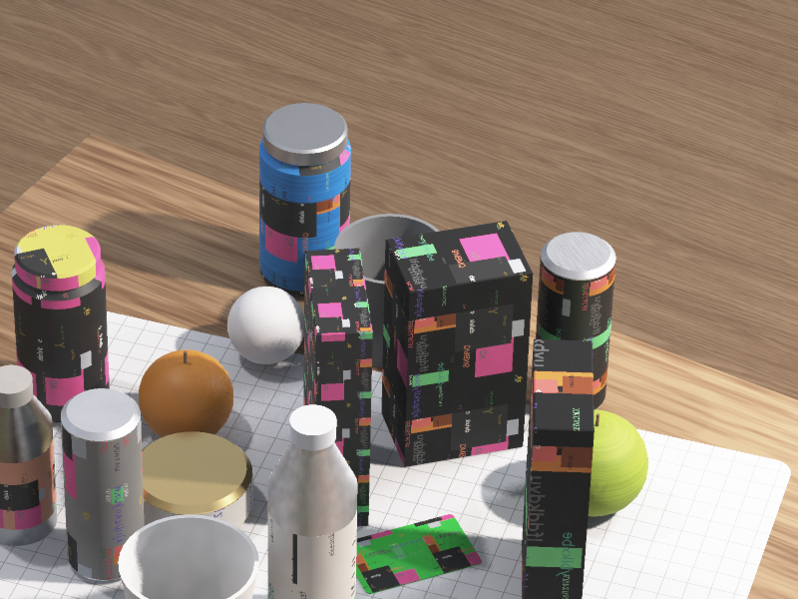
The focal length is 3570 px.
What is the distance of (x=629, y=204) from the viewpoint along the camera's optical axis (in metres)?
3.83

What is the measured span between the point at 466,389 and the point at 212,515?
201 mm

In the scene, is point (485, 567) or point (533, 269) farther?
point (533, 269)

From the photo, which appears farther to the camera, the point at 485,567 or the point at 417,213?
the point at 417,213

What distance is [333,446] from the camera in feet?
7.54

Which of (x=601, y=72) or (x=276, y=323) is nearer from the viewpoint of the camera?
(x=276, y=323)

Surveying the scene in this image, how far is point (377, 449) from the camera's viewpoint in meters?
2.54

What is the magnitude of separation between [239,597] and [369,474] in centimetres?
18.4

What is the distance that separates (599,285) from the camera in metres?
2.50

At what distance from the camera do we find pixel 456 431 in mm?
2522

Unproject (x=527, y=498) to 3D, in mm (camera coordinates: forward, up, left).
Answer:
(2381, -133, -85)

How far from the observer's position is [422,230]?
2.61 metres

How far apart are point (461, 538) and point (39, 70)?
1646 millimetres

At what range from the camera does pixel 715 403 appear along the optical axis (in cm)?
259.2

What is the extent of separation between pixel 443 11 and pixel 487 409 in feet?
5.39

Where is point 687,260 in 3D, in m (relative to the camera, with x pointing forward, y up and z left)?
(3.757, 0.041, -0.304)

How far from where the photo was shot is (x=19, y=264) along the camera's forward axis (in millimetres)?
2484
